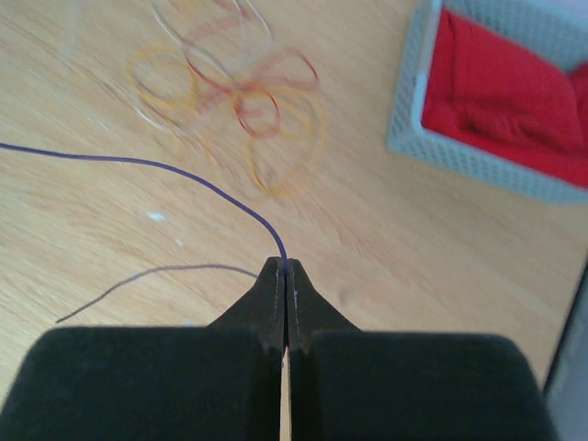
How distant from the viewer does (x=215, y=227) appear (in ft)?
1.262

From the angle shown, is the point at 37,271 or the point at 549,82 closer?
the point at 37,271

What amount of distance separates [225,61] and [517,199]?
1.375 ft

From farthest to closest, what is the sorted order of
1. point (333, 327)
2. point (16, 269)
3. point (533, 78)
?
point (533, 78) → point (16, 269) → point (333, 327)

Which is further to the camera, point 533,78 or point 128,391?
point 533,78

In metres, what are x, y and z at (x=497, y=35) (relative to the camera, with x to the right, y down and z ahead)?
(0.244, -0.227, 0.432)

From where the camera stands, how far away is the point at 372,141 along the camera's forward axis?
1.448ft

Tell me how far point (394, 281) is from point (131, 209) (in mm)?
304

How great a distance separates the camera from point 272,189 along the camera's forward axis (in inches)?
15.91

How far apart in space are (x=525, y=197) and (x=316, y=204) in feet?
0.995

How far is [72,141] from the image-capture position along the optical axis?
1.168 ft

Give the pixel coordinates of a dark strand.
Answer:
[166, 166]

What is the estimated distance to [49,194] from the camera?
0.347 metres

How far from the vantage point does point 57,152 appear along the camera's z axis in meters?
0.352

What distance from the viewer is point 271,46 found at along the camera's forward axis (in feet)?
1.372

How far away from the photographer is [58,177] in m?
0.350

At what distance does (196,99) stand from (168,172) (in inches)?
3.38

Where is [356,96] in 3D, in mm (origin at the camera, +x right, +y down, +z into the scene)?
(74, -155, 441)
